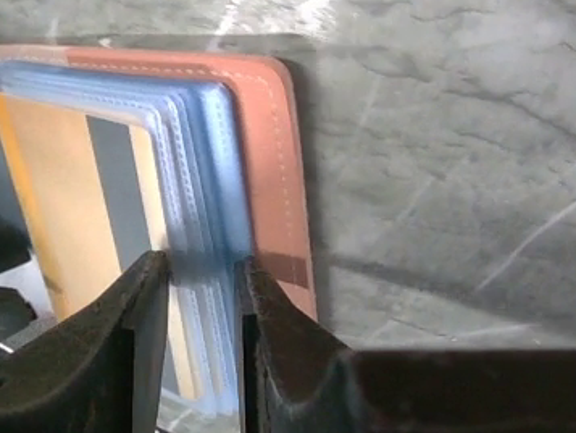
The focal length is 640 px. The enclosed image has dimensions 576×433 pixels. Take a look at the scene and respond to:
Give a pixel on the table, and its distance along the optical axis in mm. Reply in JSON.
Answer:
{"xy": [471, 47], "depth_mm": 114}

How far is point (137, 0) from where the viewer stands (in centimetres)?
13.5

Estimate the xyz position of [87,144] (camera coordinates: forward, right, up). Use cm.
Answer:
(14.4, -4.7, 1.7)

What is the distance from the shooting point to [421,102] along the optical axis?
123 mm

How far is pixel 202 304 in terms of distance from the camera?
15.7cm

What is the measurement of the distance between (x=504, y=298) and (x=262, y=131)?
0.206 feet

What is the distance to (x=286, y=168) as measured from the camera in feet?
0.450

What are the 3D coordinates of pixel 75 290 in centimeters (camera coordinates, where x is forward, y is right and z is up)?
(18.1, -6.2, -2.1)

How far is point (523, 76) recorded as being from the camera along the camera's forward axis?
0.113m

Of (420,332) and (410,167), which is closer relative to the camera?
(410,167)

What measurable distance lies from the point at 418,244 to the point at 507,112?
36 mm

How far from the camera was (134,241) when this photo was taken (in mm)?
155

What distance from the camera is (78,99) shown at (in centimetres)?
13.8

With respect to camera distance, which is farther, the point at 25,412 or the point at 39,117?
the point at 39,117

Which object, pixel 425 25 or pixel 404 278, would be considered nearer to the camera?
pixel 425 25

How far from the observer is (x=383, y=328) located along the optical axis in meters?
0.161

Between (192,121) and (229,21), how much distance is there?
0.022 meters

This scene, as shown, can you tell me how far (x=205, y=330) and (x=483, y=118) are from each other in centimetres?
8.4
